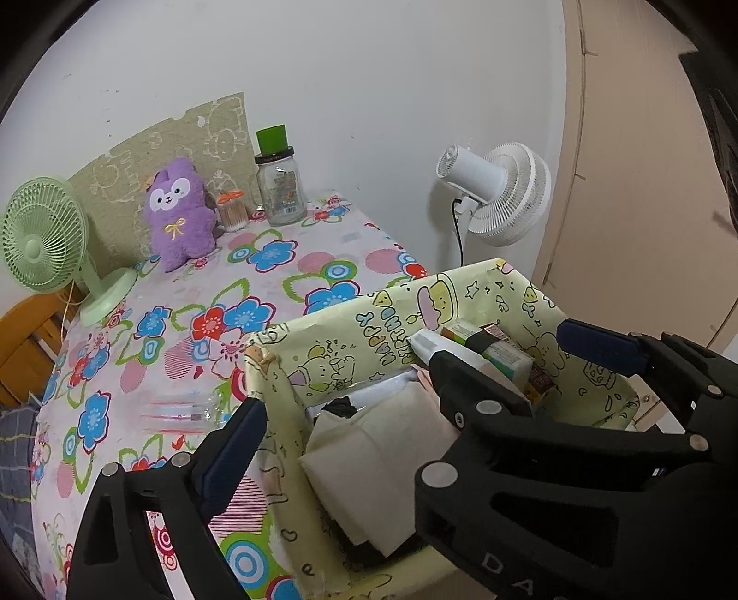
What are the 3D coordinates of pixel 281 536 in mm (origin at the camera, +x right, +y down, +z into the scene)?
(-35, 82, 83)

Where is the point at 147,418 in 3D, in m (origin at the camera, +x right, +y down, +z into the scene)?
(-0.242, 0.104, 0.222)

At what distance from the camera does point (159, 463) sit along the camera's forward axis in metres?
0.189

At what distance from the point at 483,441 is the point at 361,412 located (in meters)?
0.094

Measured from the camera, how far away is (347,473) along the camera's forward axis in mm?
121

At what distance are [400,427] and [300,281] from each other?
0.870ft

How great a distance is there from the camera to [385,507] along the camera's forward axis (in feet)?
0.371

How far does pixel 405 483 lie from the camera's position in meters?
0.124

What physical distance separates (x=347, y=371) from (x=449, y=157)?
58.4 centimetres

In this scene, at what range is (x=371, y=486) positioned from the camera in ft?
0.390

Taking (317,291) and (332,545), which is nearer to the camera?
(332,545)

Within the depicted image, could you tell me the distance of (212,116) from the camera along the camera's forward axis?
39.0 centimetres

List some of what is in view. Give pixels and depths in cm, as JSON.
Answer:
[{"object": "folded cream-white soft pack", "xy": [369, 457], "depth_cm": 12.8}]

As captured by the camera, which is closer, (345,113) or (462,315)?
(462,315)

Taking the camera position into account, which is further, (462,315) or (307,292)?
(307,292)

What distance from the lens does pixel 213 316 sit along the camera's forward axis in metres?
0.326

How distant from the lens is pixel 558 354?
0.160 meters

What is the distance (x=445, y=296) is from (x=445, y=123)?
668 millimetres
